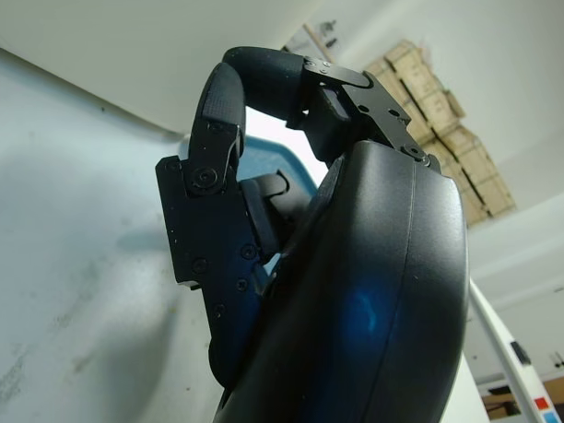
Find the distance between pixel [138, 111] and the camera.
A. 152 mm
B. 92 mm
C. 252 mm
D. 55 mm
A.
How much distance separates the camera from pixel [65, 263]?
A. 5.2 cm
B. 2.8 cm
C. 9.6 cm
C.
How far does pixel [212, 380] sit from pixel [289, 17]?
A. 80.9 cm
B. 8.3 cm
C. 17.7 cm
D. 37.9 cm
C.
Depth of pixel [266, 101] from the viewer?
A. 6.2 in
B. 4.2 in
B.
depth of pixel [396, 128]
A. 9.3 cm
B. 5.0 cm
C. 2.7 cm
A.
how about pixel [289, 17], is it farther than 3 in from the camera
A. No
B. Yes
B.
